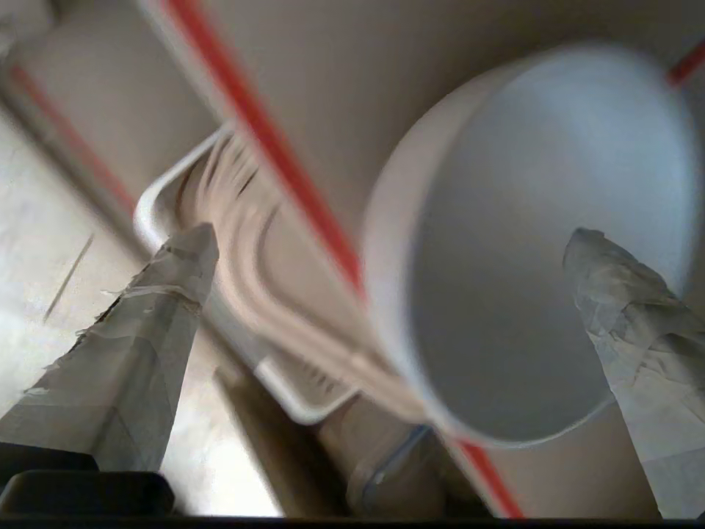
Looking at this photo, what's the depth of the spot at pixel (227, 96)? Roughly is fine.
approximately 15 centimeters
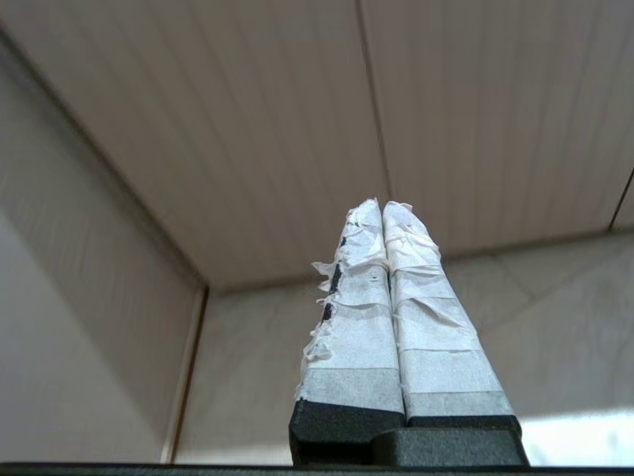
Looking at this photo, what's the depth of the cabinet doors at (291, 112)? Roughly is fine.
approximately 61 centimeters
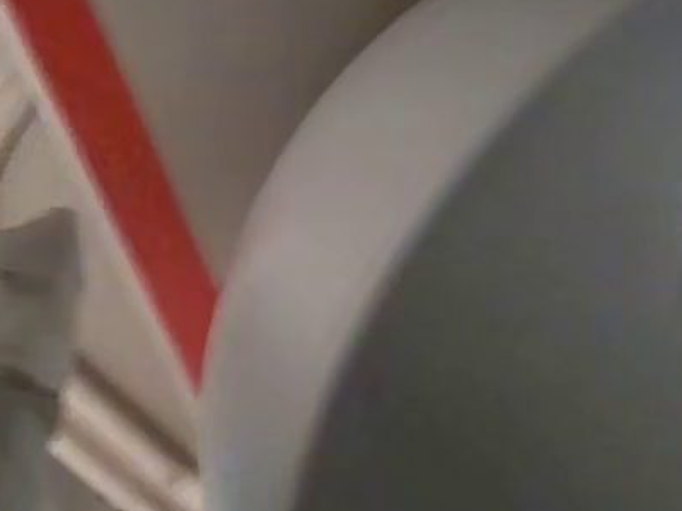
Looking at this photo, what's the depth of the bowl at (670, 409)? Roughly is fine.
approximately 16 centimeters
